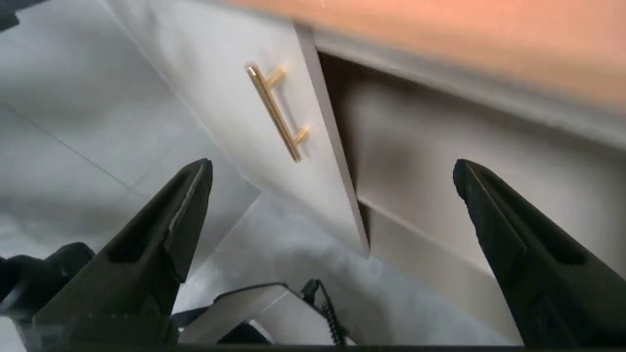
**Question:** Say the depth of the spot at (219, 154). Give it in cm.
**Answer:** about 89.6 cm

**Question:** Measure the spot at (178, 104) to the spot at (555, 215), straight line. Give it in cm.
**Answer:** about 76.0 cm

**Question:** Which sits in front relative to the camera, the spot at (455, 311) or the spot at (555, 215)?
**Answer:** the spot at (555, 215)

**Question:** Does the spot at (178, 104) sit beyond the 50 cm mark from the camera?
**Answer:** yes

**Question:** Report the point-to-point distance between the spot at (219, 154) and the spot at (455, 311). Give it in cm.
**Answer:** about 73.4 cm

